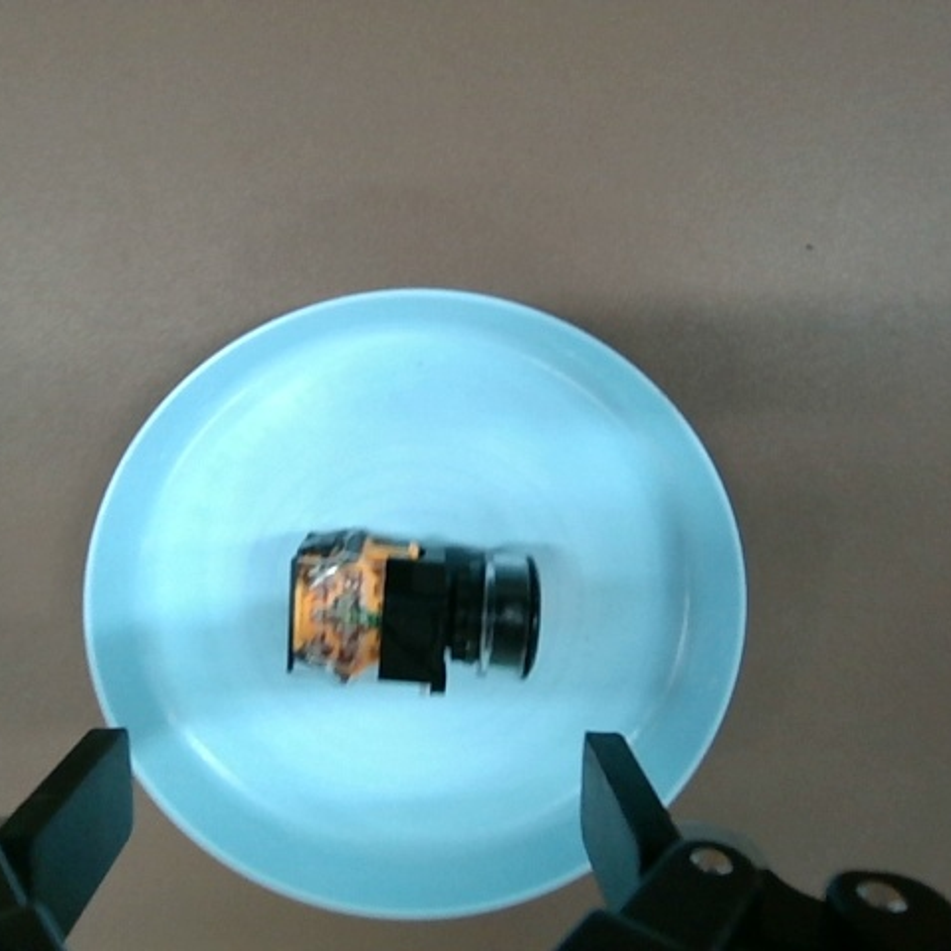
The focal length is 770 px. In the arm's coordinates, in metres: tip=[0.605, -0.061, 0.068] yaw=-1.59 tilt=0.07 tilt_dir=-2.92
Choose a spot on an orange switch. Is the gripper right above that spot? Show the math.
Orange switch: pixel (409, 617)
Going straight down, the gripper lands at: (363, 690)
Gap right in the picture ≈ 0.013 m
Gap up in the picture ≈ 0.021 m
Picture right, in the arm's axes = (cos(yaw), sin(yaw)) = (cos(-1.59), sin(-1.59)) = (-0.019, -1.000)
Picture up, in the arm's axes = (-sin(yaw), cos(yaw)) = (1.000, -0.019)
Move = gap right × picture right + gap up × picture up = 0.013 × (-0.019, -1.000) + 0.021 × (1.000, -0.019) = (0.021, -0.013) m
New position = tip + move = (0.605, -0.061) + (0.021, -0.013) = (0.626, -0.074) m
Distance to move = √(0.021² + (-0.013)²) = 0.025 m
Lined up (within 0.02 m)? 0.025 ≥ 0.02, so no
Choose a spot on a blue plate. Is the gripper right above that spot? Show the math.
Blue plate: pixel (557, 417)
Going straight down, the gripper lands at: (363, 690)
Gap right in the picture ≈ 0.057 m
Gap up in the picture ≈ 0.071 m
Picture right, in the arm's axes = (cos(yaw), sin(yaw)) = (cos(-1.59), sin(-1.59)) = (-0.019, -1.000)
Picture up, in the arm's axes = (-sin(yaw), cos(yaw)) = (1.000, -0.019)
Move = gap right × picture right + gap up × picture up = 0.057 × (-0.019, -1.000) + 0.071 × (1.000, -0.019) = (0.070, -0.058) m
New position = tip + move = (0.605, -0.061) + (0.070, -0.058) = (0.675, -0.119) m
Distance to move = √(0.070² + (-0.058)²) = 0.091 m
Lined up (within 0.02 m)? 0.091 ≥ 0.02, so no
